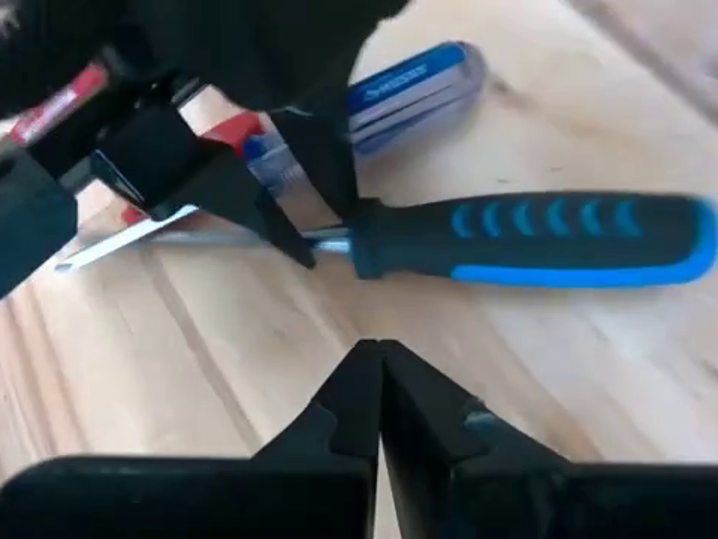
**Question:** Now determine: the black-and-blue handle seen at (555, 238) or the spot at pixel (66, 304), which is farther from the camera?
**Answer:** The spot at pixel (66, 304).

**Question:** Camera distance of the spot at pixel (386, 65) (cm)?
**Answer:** ~23.0cm.

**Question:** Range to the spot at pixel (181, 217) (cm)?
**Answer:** ~22.4cm.

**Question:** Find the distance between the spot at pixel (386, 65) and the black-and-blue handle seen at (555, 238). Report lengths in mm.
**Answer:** ~119mm.

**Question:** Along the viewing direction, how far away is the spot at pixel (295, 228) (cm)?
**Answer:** ~21.4cm.

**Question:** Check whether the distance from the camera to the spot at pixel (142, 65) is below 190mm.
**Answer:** Yes.

